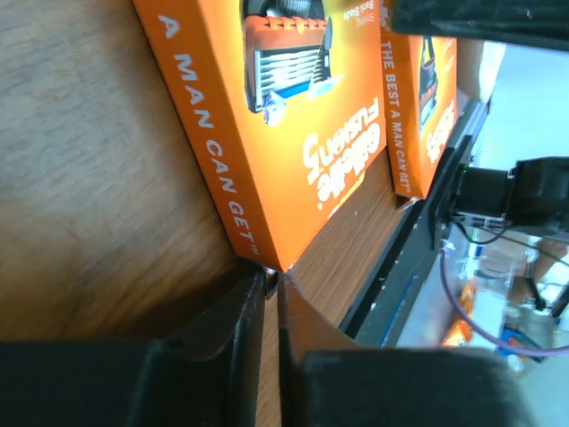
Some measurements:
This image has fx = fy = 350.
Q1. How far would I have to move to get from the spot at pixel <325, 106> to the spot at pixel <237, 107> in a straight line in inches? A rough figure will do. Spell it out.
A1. two inches

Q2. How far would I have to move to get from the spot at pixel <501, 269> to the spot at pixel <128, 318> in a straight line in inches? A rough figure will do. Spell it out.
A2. thirty-eight inches

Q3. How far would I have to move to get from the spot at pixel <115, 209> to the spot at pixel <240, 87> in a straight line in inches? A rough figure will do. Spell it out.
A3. two inches

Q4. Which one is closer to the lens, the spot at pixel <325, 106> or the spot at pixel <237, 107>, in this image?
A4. the spot at pixel <237, 107>

